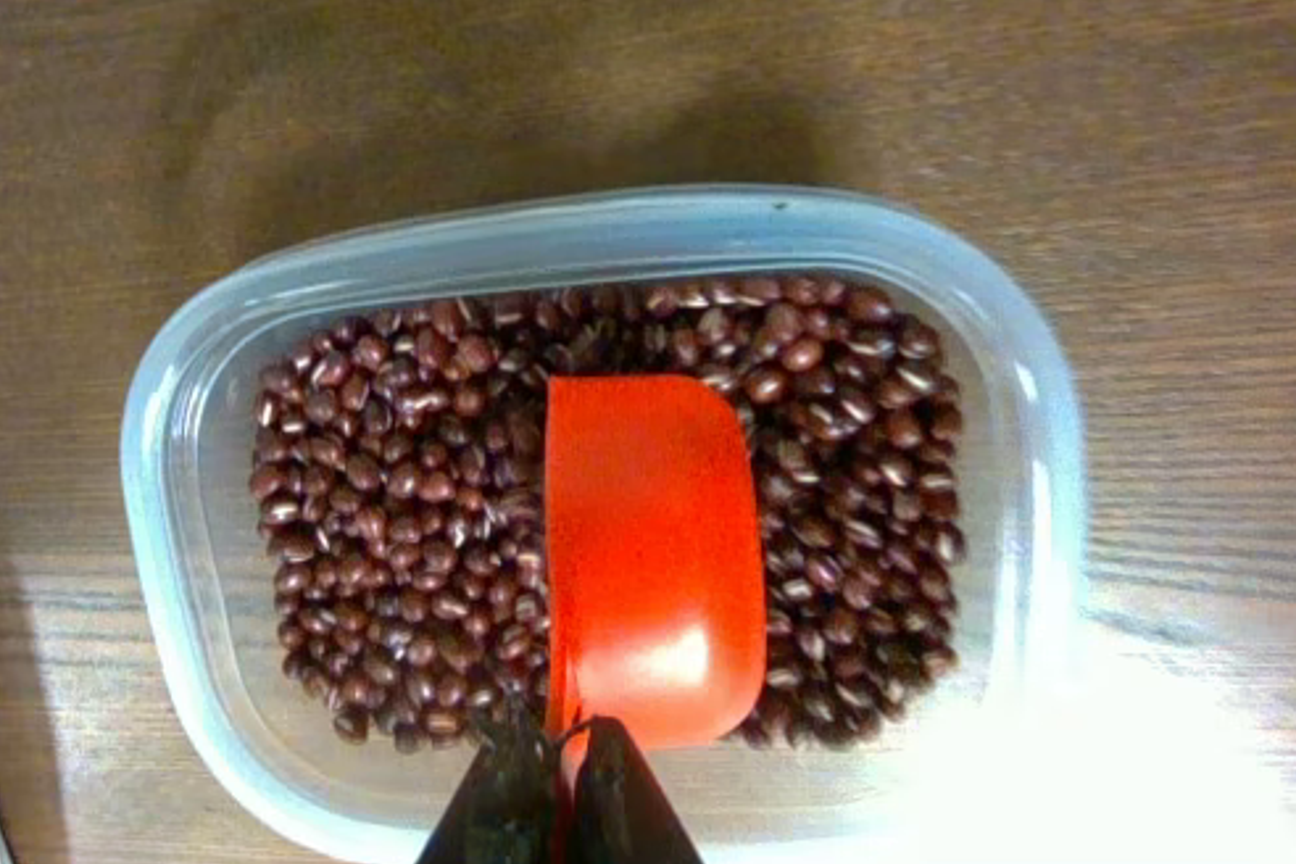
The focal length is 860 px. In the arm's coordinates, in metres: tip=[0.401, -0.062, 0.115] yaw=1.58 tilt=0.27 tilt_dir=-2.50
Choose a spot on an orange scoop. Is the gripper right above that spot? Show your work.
Orange scoop: pixel (654, 559)
Spot straight below the gripper: (597, 677)
Error right in the image ≈ 0.007 m
Error up in the image ≈ 0.014 m
Image right, in the arm's axes = (cos(yaw), sin(yaw)) = (cos(1.58), sin(1.58)) = (-0.009, 1.000)
Image up, in the arm's axes = (-sin(yaw), cos(yaw)) = (-1.000, -0.009)
Move = error right × image right + error up × image up = 0.007 × (-0.009, 1.000) + 0.014 × (-1.000, -0.009) = (-0.014, 0.007) m
Goal = tip + move = (0.401, -0.062) + (-0.014, 0.007) = (0.387, -0.055) m
Length of the move = √((-0.014)² + 0.007²) = 0.016 m
Lined up (within 0.02 m)? 0.016 < 0.02, so yes
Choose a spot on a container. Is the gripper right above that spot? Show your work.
Container: pixel (796, 815)
Spot straight below the gripper: (597, 677)
Error right in the image ≈ 0.032 m
Error up in the image ≈ -0.044 m
Image right, in the arm's axes = (cos(yaw), sin(yaw)) = (cos(1.58), sin(1.58)) = (-0.009, 1.000)
Image up, in the arm's axes = (-sin(yaw), cos(yaw)) = (-1.000, -0.009)
Move = error right × image right + error up × image up = 0.032 × (-0.009, 1.000) + (-0.044) × (-1.000, -0.009) = (0.044, 0.032) m
Goal = tip + move = (0.401, -0.062) + (0.044, 0.032) = (0.445, -0.030) m
Length of the move = √(0.044² + 0.032²) = 0.054 m
Lined up (within 0.02 m)? 0.054 ≥ 0.02, so no
